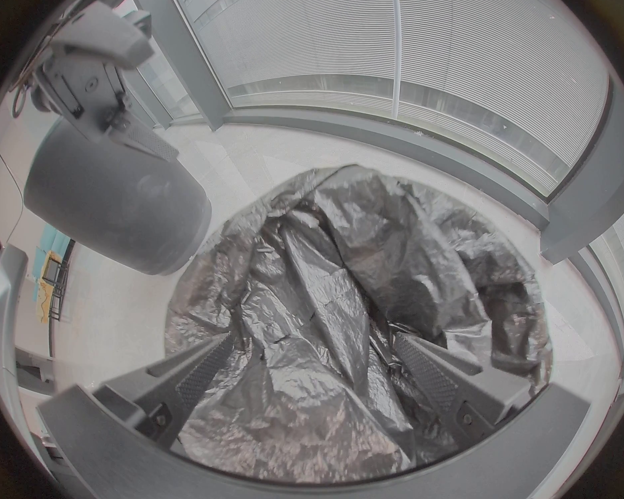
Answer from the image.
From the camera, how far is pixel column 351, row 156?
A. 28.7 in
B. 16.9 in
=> B
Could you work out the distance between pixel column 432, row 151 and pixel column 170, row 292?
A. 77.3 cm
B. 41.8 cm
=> A
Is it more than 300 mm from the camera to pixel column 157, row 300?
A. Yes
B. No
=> A
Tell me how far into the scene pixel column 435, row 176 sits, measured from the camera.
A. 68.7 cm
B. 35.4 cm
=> B
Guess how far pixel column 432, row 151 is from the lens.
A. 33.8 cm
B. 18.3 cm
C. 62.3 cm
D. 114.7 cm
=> A
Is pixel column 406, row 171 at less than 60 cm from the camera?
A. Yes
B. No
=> A
